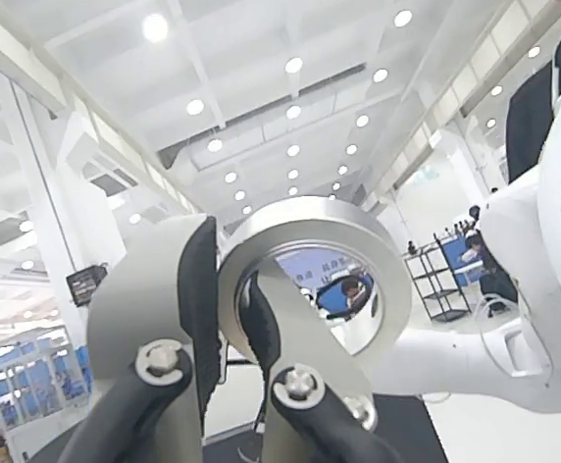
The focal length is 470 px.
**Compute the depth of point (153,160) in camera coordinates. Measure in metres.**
7.63 m

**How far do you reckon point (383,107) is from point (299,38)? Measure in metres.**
2.49 m

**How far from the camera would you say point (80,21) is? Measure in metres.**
4.99 m

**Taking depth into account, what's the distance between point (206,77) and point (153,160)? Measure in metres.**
1.82 m

